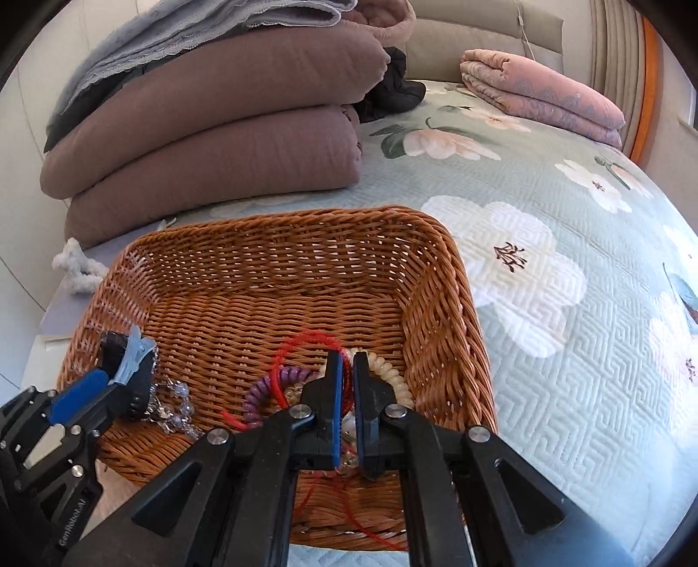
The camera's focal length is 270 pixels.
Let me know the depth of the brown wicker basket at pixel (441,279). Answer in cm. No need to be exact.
14 centimeters or so.
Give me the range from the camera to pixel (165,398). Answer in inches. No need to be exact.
Close to 6 inches.
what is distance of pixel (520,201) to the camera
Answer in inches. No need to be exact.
11 inches.
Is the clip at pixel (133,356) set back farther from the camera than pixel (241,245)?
No.
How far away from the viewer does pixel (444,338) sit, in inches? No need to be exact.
That's 5 inches.
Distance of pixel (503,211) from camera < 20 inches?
Yes.
